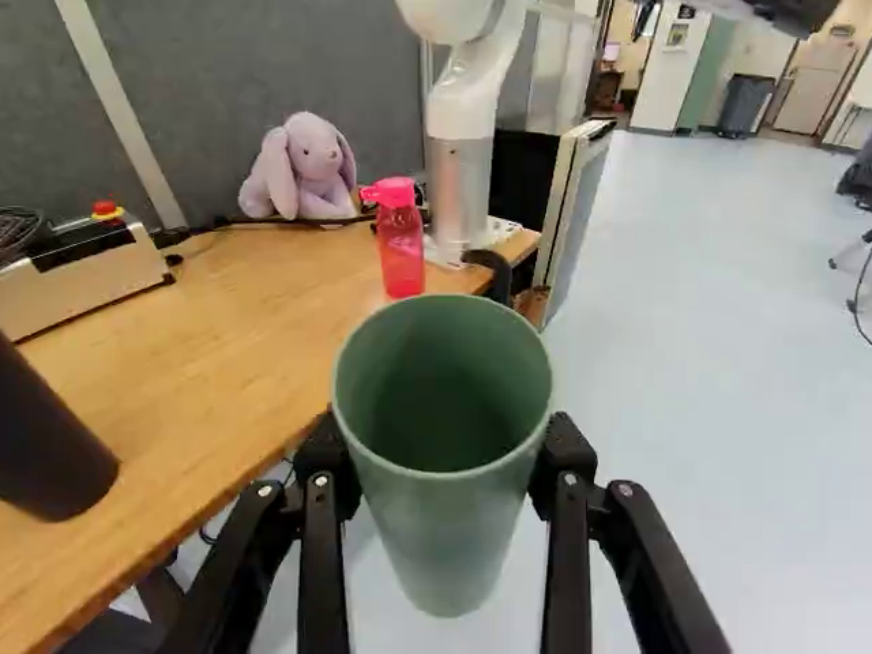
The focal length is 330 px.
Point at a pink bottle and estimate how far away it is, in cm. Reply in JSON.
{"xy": [398, 244], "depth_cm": 46.3}
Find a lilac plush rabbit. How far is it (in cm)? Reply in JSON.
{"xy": [303, 166], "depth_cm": 63.1}
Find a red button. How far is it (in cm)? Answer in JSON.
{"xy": [105, 209], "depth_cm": 49.5}
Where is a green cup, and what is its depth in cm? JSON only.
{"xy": [443, 451], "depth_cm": 19.3}
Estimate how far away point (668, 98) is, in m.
5.376
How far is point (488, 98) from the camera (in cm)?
50.7
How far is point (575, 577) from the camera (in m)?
0.092
